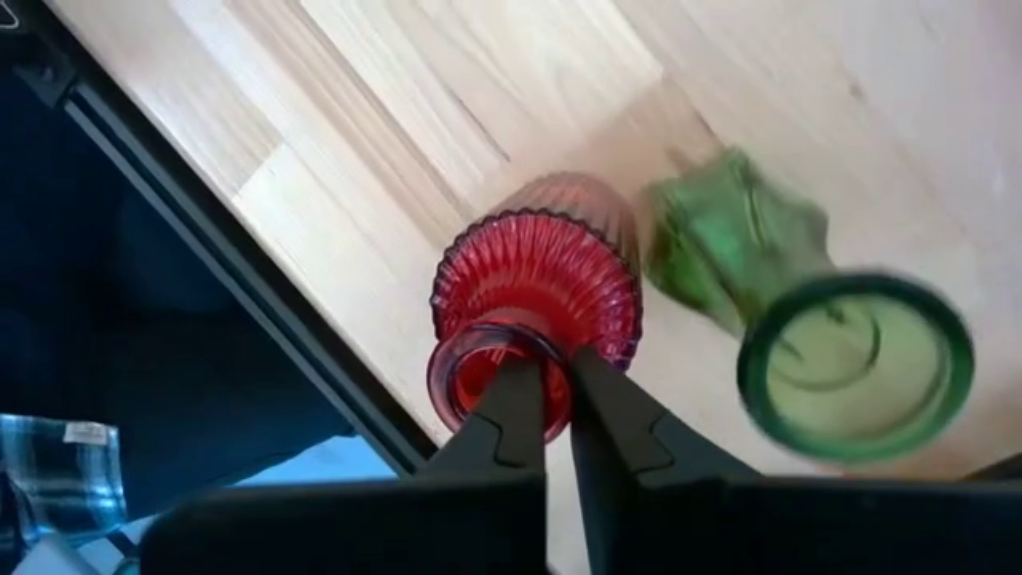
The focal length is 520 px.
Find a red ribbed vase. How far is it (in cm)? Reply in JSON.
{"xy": [535, 312], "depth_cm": 11.7}
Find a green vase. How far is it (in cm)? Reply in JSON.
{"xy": [815, 320], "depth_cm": 9.0}
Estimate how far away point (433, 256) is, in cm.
24.0
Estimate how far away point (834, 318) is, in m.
0.091
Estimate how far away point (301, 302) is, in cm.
26.0
